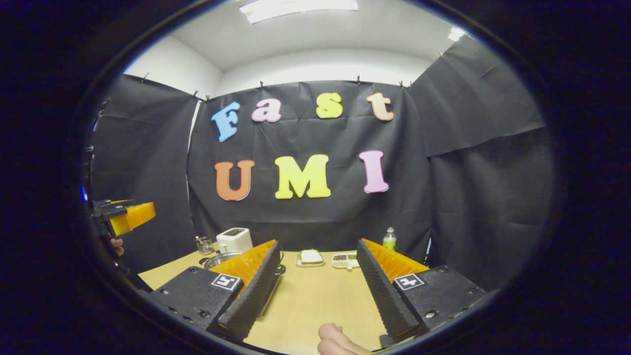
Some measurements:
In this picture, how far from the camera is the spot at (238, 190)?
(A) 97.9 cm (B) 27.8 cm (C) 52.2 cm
(A)

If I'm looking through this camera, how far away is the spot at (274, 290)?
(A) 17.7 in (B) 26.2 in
(A)

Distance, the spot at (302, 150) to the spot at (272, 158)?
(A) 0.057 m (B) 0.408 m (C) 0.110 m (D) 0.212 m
(D)

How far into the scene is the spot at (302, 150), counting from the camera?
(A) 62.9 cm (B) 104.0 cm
(B)

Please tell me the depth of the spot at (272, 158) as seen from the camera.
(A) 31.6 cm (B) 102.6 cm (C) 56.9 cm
(B)

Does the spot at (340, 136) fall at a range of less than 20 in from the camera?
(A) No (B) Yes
(A)

